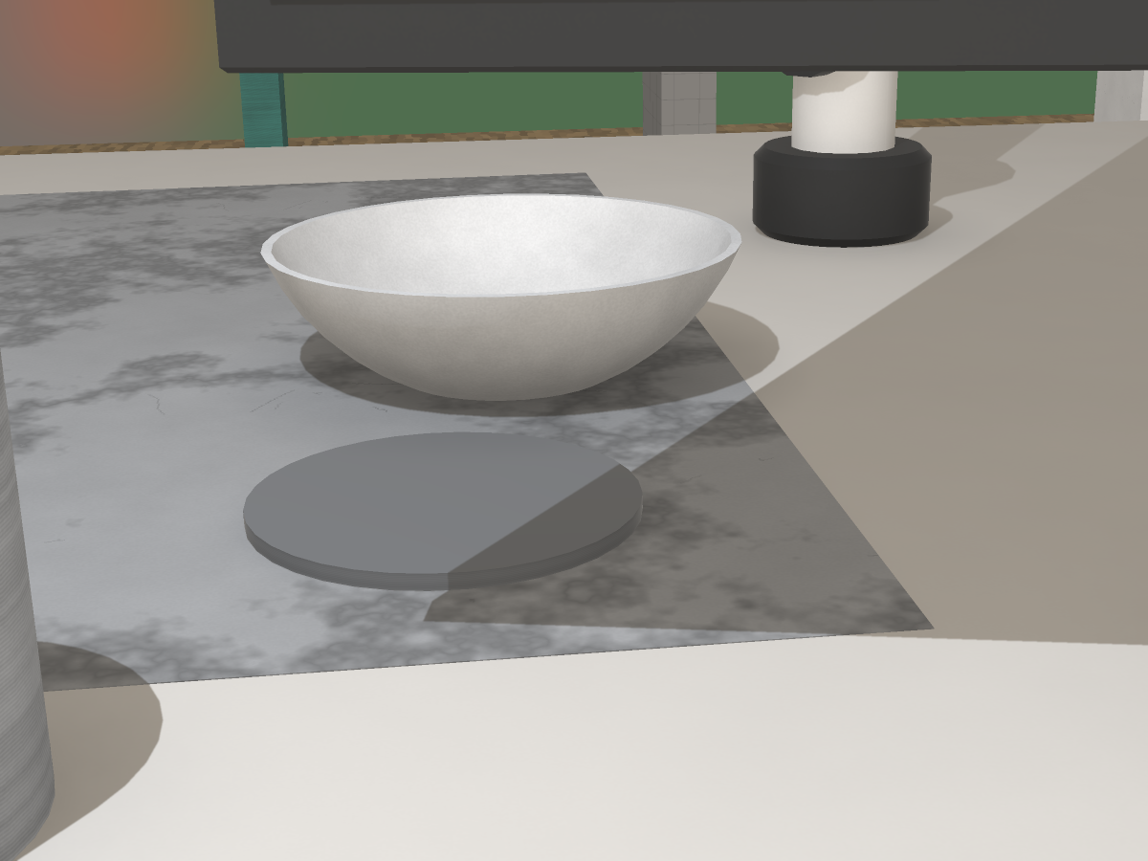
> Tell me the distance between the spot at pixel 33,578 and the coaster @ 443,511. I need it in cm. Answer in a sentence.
I get 9.2 centimetres.
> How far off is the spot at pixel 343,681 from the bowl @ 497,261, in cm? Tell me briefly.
Approximately 26.5 centimetres.
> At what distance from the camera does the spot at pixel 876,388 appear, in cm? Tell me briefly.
Roughly 50.1 centimetres from the viewpoint.
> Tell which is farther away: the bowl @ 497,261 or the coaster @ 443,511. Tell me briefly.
Farther: the bowl
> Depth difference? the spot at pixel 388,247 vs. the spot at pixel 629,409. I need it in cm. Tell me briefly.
Something like 7.7 centimetres.
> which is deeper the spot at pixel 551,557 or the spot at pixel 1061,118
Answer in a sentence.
The spot at pixel 1061,118 is deeper.
